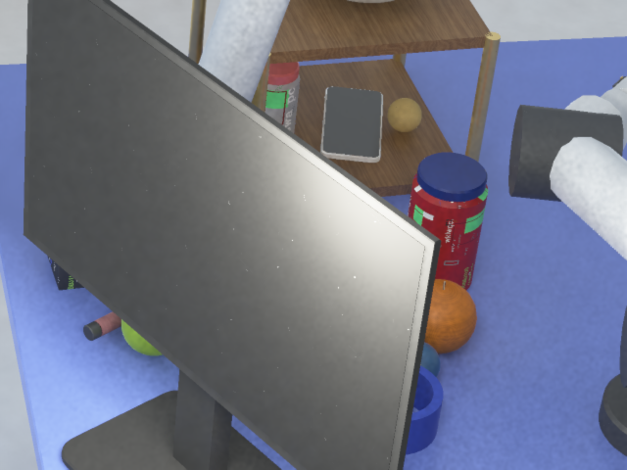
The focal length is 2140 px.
deeper of the jar located at (x=451, y=211) and the spot at pixel (x=368, y=198) = the jar located at (x=451, y=211)
Distance (the phone located at (x=352, y=124), the spot at pixel (x=194, y=56)) = 0.22 metres
the phone located at (x=352, y=124) camera distance = 2.65 metres
more distant of the spot at pixel (x=601, y=86) / the spot at pixel (x=26, y=211) = the spot at pixel (x=601, y=86)
the spot at pixel (x=449, y=272) depth = 2.39 metres
farther from lens, the spot at pixel (x=116, y=469) or the spot at pixel (x=394, y=28) = the spot at pixel (x=394, y=28)
